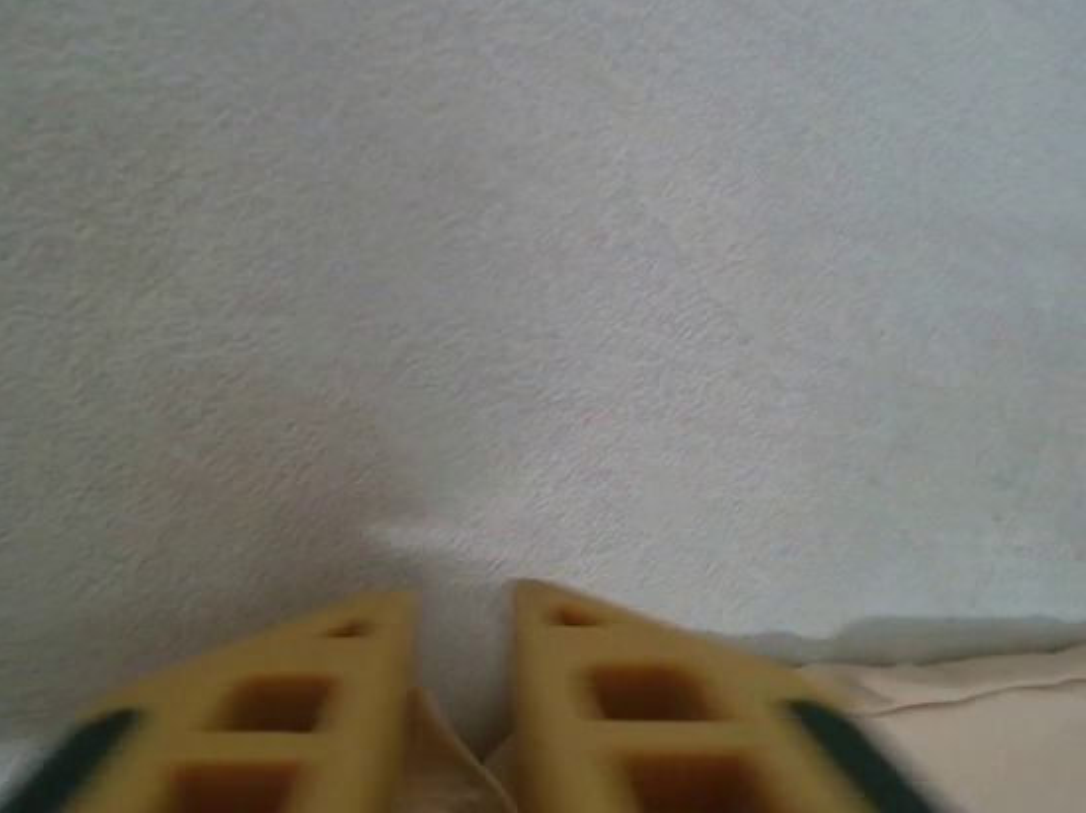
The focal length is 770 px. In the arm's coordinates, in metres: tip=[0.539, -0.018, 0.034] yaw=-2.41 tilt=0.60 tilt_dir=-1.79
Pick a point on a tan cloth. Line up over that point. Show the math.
Tan cloth: at (988, 729)
Spot straight below the gripper: (411, 579)
Offset right in the picture ≈ 0.155 m
Offset up in the picture ≈ -0.072 m
Picture right, in the arm's axes = (cos(yaw), sin(yaw)) = (cos(-2.41), sin(-2.41)) = (-0.744, -0.668)
Picture up, in the arm's axes = (-sin(yaw), cos(yaw)) = (0.668, -0.744)
Move = offset right × picture right + offset up × picture up = 0.155 × (-0.744, -0.668) + (-0.072) × (0.668, -0.744) = (-0.163, -0.050) m
Goal = tip + move = (0.539, -0.018) + (-0.163, -0.050) = (0.376, -0.068) m
Length of the move = √((-0.163)² + (-0.050)²) = 0.170 m
Already lined up (within 0.02 m)? 0.170 ≥ 0.02, so no
